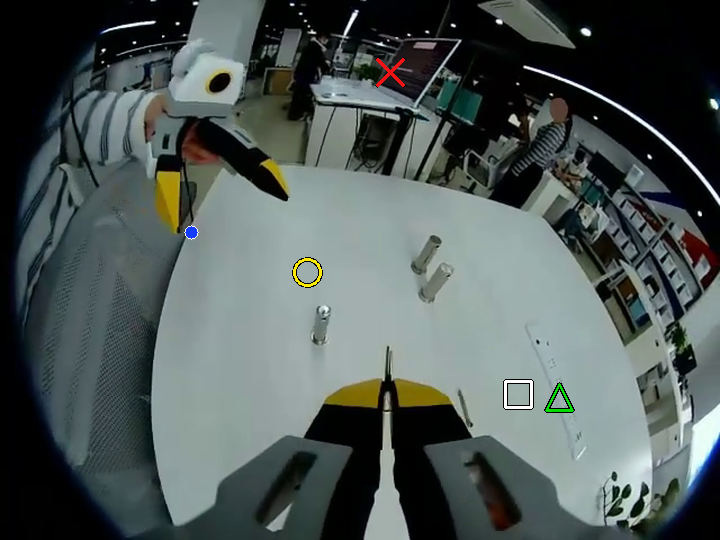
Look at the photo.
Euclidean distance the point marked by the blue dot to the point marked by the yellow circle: 21.4 cm.
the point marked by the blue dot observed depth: 29.5 cm.
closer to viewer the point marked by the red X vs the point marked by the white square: The point marked by the white square.
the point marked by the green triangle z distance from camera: 28.9 cm.
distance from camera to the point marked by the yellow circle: 31.6 cm.
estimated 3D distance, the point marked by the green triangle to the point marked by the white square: 12.4 cm.
